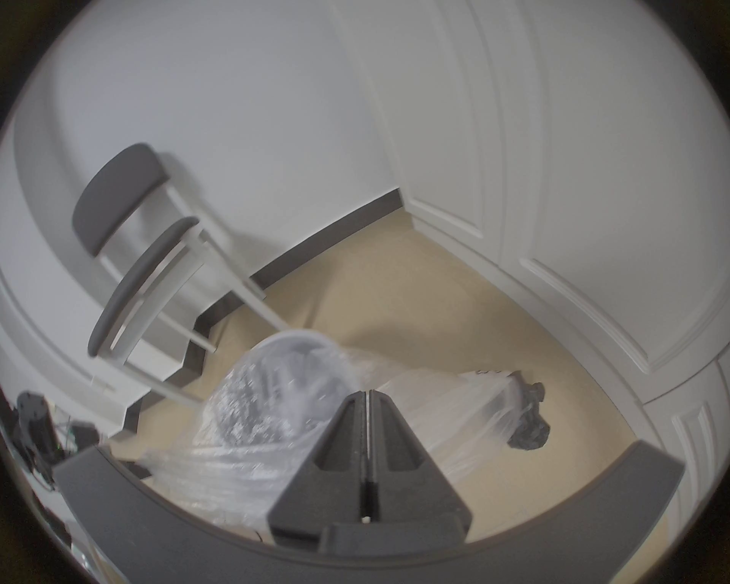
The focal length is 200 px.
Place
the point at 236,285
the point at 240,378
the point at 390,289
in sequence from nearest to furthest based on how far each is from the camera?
the point at 240,378 < the point at 236,285 < the point at 390,289

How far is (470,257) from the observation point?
49.2cm

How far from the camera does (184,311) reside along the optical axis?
71.8cm

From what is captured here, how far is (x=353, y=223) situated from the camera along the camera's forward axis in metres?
0.84

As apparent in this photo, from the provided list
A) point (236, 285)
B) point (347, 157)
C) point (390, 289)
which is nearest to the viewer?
point (236, 285)

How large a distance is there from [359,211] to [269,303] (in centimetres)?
54.7

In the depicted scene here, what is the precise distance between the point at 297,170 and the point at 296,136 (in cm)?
12.1

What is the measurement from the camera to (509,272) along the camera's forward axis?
0.36m

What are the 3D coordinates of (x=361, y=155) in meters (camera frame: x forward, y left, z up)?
(0.678, 0.016, 0.540)

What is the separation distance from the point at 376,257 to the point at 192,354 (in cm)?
87.4

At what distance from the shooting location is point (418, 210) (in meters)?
0.58

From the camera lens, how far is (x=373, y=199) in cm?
80.9

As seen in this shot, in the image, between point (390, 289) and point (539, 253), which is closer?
point (539, 253)

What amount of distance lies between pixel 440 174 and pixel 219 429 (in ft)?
1.99

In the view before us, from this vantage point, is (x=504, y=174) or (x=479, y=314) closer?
(x=504, y=174)

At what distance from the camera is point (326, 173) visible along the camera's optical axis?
674 millimetres

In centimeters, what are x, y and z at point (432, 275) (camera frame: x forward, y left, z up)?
(55.9, -19.3, 5.3)

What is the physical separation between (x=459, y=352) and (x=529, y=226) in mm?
281

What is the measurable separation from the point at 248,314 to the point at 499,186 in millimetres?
926

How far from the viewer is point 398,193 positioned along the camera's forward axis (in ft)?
2.73

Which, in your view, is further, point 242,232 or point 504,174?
point 242,232

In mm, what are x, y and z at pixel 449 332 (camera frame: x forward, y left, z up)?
(432, -195, -90)

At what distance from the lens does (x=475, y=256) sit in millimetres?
466
